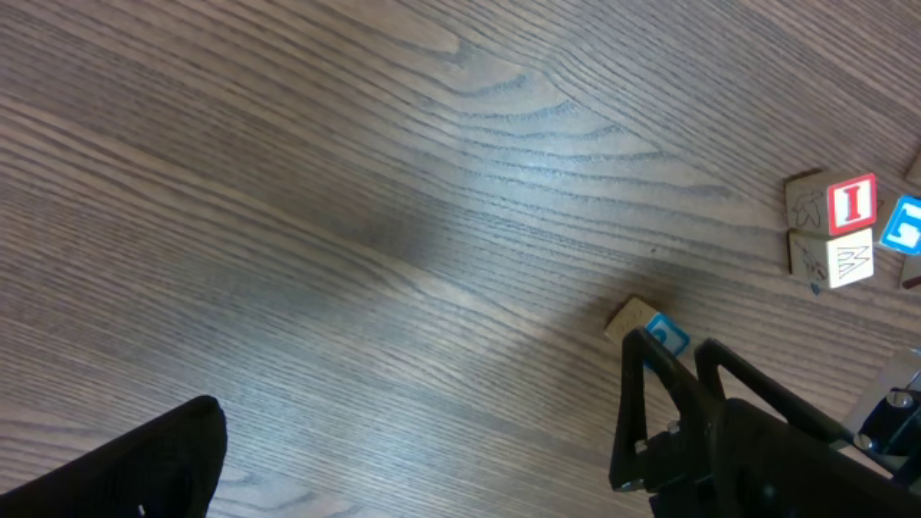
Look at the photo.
Determine the axial distance between the fingertips and the cream-faced block at pixel (829, 259). Report lengths in cm.
Answer:
17.6 centimeters.
Determine if the cream-faced block at pixel (829, 259) is positioned left of the end effector.
Answer:
No.
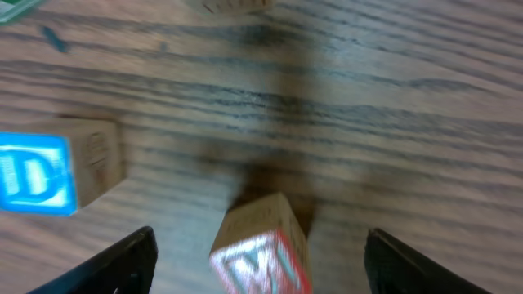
Determine the axial distance between the fingertips and the blue-topped block. Report lengths in cm.
Answer:
0.6 centimeters.
Determine if the blue-topped block is positioned left of the end effector.
Answer:
Yes.
